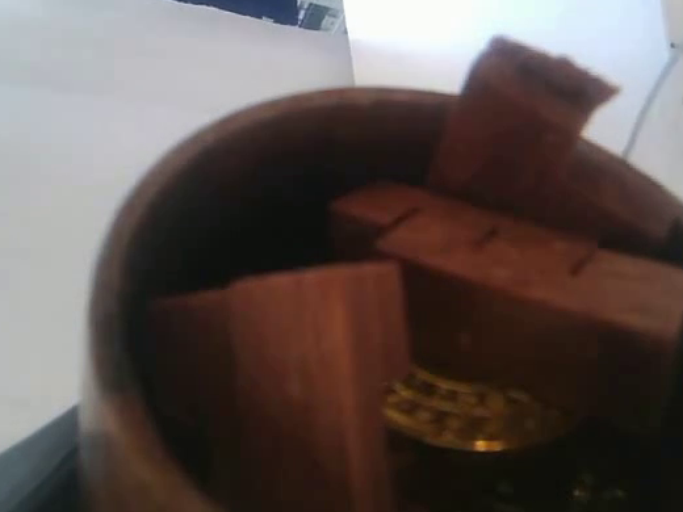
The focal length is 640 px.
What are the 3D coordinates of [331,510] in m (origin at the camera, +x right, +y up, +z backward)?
(-0.001, -0.024, -0.063)

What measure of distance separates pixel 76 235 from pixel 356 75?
0.28 m

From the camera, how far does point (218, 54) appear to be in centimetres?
57.2

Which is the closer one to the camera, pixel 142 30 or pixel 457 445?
pixel 457 445

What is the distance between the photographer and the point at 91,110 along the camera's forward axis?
1.678ft

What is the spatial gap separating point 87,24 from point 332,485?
0.56 m

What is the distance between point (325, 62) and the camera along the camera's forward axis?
2.008 feet

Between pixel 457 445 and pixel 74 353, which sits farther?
pixel 74 353

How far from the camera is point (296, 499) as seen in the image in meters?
0.07

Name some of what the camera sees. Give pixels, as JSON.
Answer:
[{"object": "wooden cup", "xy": [117, 365]}]

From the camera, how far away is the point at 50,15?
53.2 centimetres

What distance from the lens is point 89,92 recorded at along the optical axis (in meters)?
0.52

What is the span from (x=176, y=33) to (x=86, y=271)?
0.23m

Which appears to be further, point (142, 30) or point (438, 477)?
point (142, 30)

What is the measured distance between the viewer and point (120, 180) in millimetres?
497

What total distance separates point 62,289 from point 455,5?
0.34 m

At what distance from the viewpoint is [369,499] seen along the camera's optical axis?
2.49 inches

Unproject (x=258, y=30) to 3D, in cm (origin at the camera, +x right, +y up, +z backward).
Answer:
(-7.8, 21.0, -59.7)
